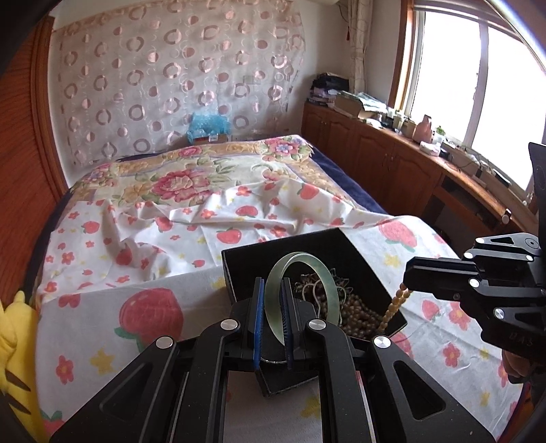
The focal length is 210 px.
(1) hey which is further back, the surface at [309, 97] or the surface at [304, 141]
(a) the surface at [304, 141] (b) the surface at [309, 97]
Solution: (b) the surface at [309, 97]
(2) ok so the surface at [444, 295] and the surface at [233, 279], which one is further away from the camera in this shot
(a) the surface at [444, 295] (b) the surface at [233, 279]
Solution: (b) the surface at [233, 279]
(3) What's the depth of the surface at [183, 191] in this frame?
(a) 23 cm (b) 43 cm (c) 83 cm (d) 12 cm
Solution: (c) 83 cm
